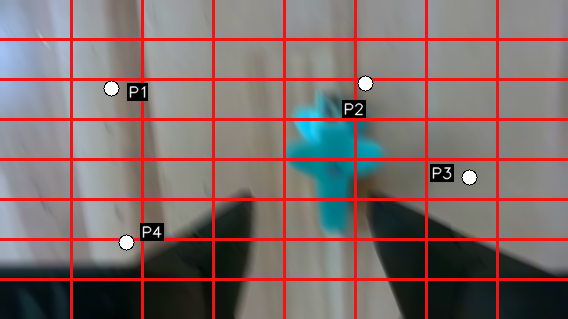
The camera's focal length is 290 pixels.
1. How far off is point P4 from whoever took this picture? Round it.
15 cm
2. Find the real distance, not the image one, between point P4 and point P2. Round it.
15 cm
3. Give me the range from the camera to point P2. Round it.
14 cm
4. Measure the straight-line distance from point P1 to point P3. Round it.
18 cm
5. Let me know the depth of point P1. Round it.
14 cm
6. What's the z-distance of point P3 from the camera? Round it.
14 cm
